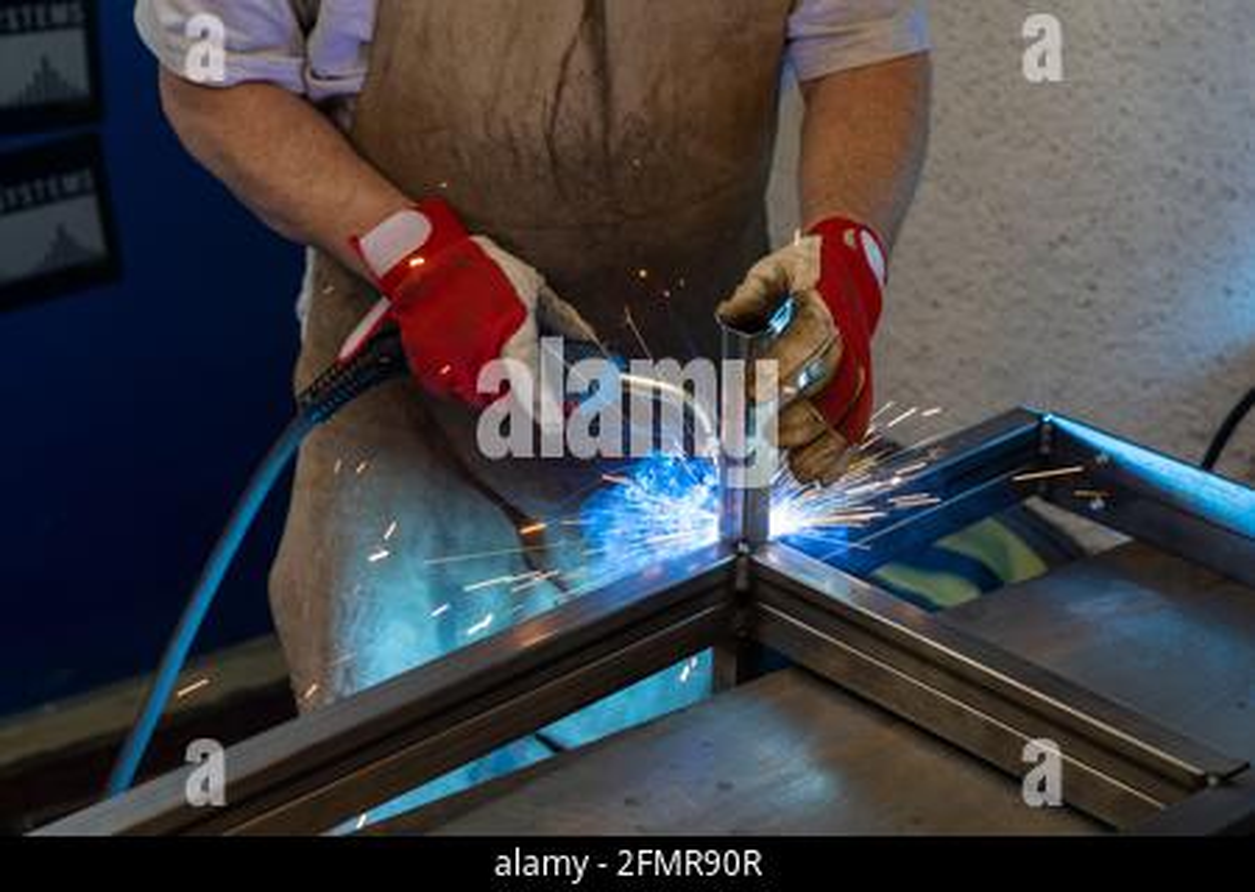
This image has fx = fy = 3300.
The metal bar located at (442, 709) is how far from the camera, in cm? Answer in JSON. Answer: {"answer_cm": 235}
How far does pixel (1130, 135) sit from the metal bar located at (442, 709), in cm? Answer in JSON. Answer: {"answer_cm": 138}
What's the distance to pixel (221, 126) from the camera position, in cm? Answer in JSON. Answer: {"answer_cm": 285}
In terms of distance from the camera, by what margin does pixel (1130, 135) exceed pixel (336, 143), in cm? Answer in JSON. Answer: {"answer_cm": 59}
